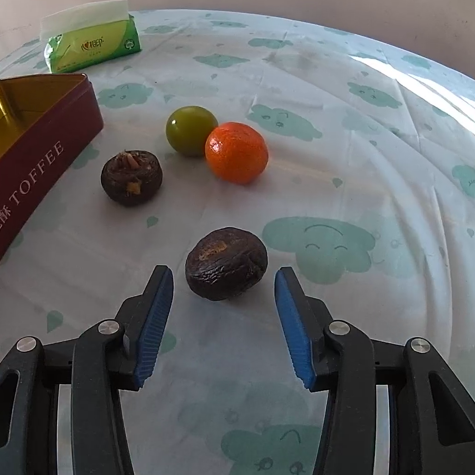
### Does the width of the dark fruit exceed 0.02 metres? Answer yes or no.
Yes.

### Which would the camera see as farther away: the dark fruit or the tin?
tin

### Let me check the distance from the dark fruit at column 226, row 263 to the counter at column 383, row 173. Use meters. Digits only.
0.149

### What distance separates the counter from the camera (meters)? Digits only.
0.193

